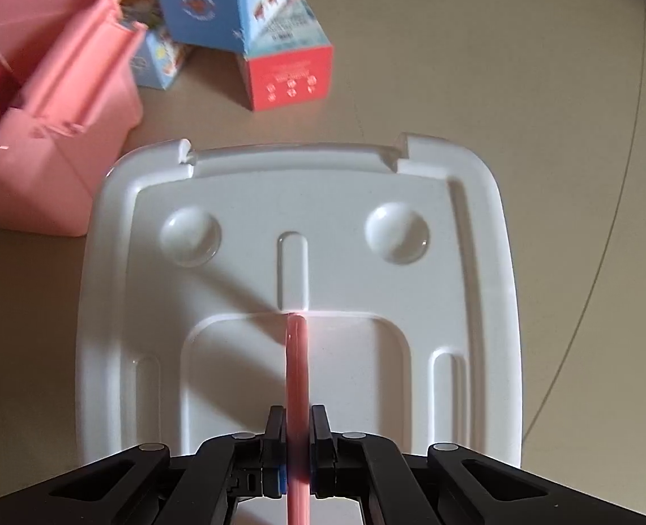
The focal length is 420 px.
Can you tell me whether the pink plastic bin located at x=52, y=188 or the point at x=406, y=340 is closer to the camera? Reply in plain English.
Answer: Depth-wise, of the pink plastic bin located at x=52, y=188 and the point at x=406, y=340, the nearer is the point at x=406, y=340.
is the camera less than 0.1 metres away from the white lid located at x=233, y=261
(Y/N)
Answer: N
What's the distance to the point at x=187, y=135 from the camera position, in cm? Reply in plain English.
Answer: From where the picture was taken, the point at x=187, y=135 is about 35.8 centimetres away.
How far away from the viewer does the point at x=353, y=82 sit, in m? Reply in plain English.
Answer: The camera is separated from the point at x=353, y=82 by 0.389 metres.
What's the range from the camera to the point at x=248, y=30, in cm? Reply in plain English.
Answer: From the viewpoint of this photo, the point at x=248, y=30 is 28.8 centimetres away.
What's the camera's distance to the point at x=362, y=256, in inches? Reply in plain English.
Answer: Looking through the camera, the point at x=362, y=256 is about 6.1 inches away.
